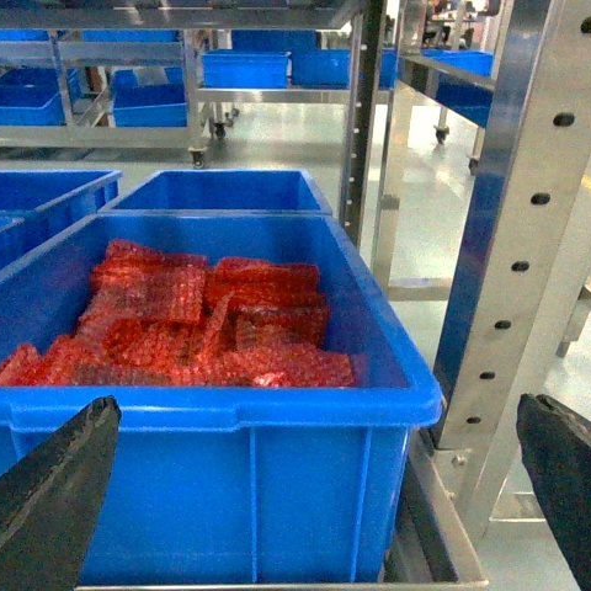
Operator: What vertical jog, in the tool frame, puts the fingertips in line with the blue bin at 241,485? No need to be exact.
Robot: 17 centimetres down.
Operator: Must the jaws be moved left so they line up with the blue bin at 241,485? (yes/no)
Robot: Yes.
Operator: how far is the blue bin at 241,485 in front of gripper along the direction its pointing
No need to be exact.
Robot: 13 centimetres forward.
